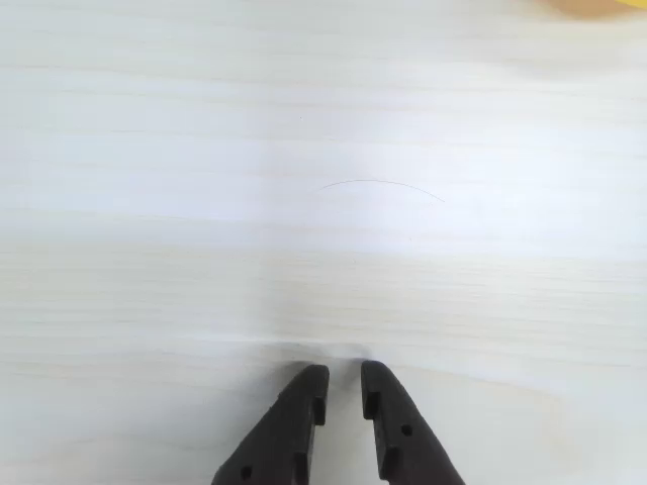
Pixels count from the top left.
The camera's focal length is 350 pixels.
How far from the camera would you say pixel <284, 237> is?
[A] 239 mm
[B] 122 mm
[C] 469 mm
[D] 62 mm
[B] 122 mm
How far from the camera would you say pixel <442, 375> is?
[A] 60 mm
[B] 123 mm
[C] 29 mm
[B] 123 mm
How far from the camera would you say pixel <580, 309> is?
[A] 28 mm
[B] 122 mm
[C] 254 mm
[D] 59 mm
[B] 122 mm
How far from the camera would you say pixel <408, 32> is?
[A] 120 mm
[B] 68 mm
[A] 120 mm
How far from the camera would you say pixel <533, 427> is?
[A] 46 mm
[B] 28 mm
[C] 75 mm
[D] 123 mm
[D] 123 mm
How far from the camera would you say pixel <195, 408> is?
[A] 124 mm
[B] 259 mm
[A] 124 mm
